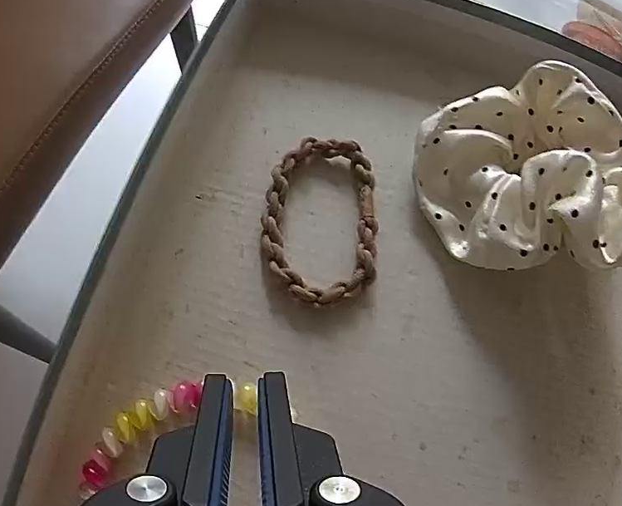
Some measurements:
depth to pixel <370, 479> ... 0.152 m
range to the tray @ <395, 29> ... 0.214 m
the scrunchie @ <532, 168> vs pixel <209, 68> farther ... pixel <209, 68>
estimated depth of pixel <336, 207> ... 0.187 m
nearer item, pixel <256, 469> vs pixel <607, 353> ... pixel <256, 469>
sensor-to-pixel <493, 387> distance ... 0.167 m
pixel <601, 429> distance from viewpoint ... 0.164 m
